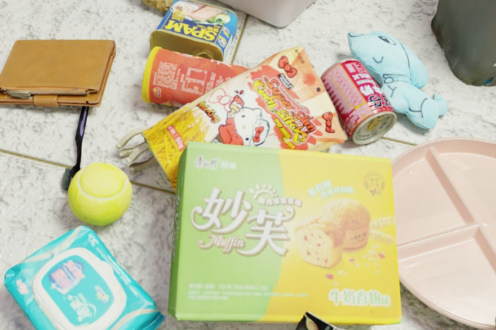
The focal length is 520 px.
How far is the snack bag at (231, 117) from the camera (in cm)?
57.8
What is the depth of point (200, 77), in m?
0.606
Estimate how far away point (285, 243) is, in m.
0.460
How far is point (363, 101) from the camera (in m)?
0.621
